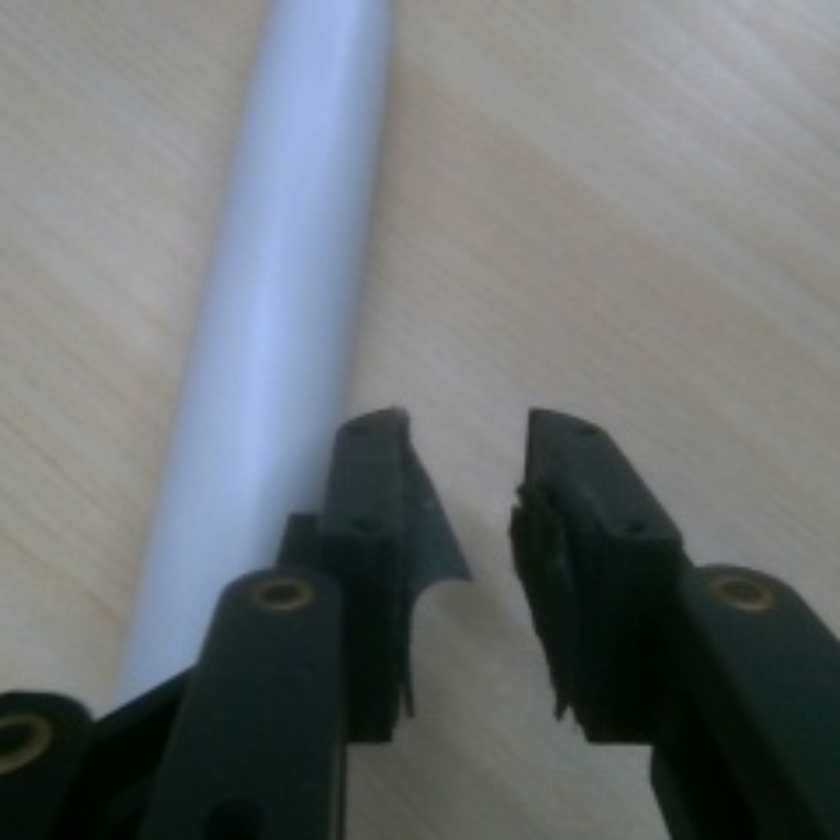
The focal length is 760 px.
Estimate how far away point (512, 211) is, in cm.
15.1
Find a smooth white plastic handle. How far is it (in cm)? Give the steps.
Pixel: (278, 306)
Opposite edges: (195, 339), (345, 371)
Size in pixels = √((345 − 195)² + (371 − 339)²) = 153 px
Real size ≈ 2.6 cm
Depth = focal length × real size ÷ size in pixels = 760 × 2.6 ÷ 153 = 12.9 cm
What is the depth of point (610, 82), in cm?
16.2
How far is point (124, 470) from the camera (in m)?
0.129
